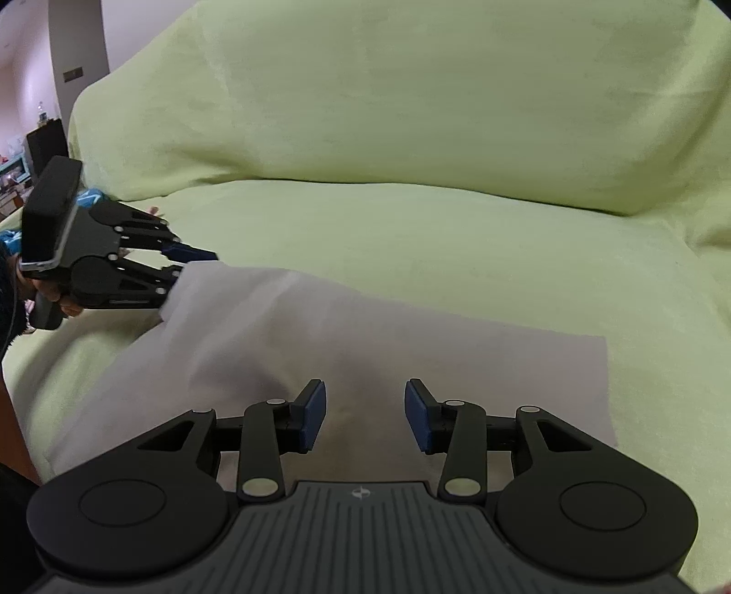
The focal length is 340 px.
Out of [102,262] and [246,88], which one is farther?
[246,88]

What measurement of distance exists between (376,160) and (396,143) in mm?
47

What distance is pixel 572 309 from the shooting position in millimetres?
235

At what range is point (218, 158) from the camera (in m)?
0.659

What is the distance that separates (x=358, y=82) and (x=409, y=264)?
33.8cm

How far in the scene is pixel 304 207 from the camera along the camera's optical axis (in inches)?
18.45

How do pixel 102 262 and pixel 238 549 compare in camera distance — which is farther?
pixel 102 262

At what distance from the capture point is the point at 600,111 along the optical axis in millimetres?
312

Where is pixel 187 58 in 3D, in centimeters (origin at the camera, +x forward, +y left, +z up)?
(51.7, 37.8, 53.8)

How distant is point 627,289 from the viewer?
9.72 inches

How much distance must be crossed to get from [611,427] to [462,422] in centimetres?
14.3

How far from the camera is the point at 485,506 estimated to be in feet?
0.174

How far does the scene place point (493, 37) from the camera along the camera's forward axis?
32.0cm

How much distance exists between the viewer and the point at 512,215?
0.369 meters

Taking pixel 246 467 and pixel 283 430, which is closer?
pixel 246 467

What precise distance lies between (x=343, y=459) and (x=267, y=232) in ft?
1.068

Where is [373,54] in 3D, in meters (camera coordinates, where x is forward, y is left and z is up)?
(0.405, -0.017, 0.376)

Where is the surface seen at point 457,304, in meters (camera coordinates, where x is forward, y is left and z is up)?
(0.258, -0.073, 0.003)

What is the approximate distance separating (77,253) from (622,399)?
0.398m

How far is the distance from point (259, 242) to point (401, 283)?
7.94 inches

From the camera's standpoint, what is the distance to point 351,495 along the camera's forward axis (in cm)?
5.5

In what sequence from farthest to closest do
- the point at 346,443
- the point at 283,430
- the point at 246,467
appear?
the point at 346,443 > the point at 283,430 > the point at 246,467

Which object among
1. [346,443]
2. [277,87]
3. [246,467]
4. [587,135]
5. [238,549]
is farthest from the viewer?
[277,87]
